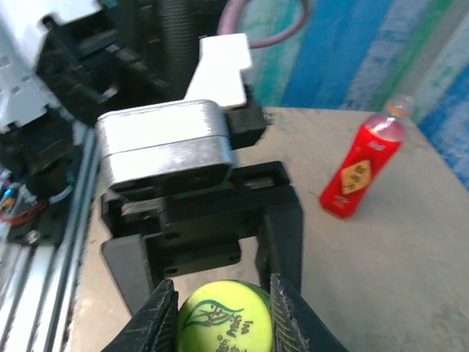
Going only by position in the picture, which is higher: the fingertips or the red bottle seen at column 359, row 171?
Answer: the red bottle seen at column 359, row 171
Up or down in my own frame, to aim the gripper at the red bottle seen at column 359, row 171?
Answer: down
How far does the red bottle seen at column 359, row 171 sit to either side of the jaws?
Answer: 19.5cm to the right
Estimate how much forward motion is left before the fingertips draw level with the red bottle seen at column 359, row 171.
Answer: 34.1cm
